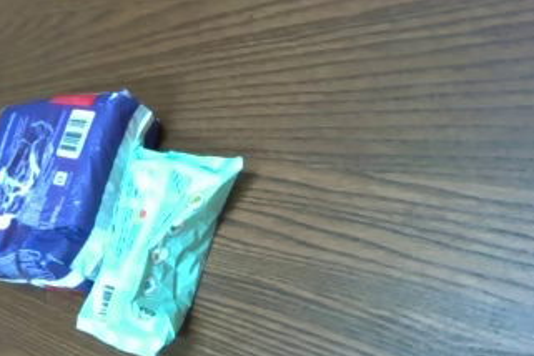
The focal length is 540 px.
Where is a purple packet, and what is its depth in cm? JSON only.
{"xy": [35, 222], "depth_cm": 33.6}
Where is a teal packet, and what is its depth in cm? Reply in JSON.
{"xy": [178, 183], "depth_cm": 31.9}
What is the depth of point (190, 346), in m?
0.319
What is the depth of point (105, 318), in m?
0.318
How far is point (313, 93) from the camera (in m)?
0.325
